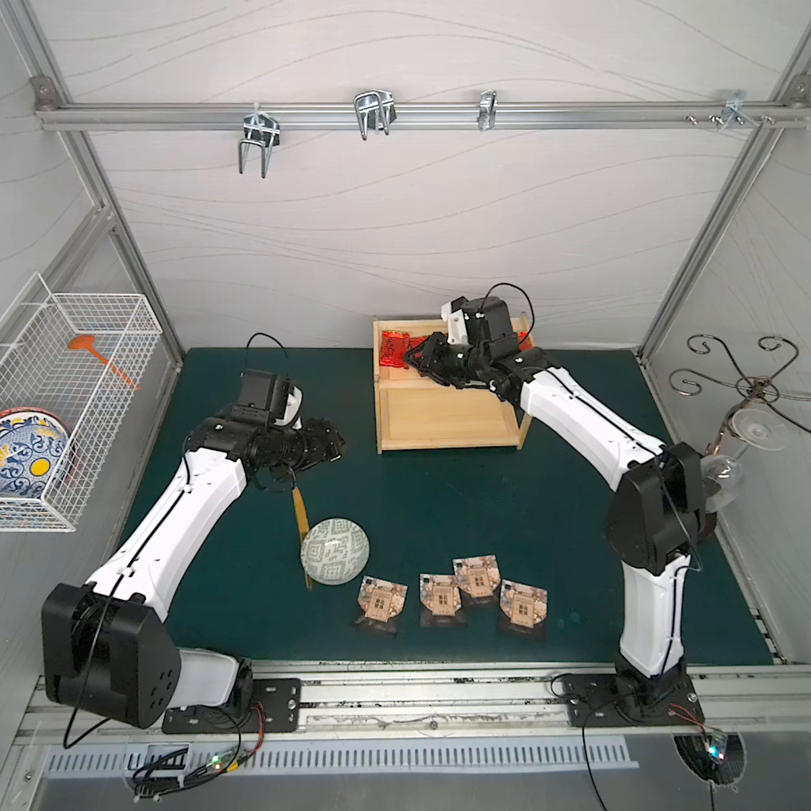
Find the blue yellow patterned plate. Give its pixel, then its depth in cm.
(26, 451), 63.6 cm
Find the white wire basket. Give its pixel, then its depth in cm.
(35, 424), 62.4 cm
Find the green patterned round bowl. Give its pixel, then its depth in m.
(335, 550), 0.902 m
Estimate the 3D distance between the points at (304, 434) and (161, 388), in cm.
64.6
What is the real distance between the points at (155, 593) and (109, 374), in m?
0.366
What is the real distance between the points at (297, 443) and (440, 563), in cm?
37.0
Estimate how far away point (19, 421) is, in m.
0.614
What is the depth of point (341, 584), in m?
0.829
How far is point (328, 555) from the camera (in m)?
0.894
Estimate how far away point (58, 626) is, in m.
0.406
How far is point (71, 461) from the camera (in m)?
0.597
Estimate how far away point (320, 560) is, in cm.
88.5
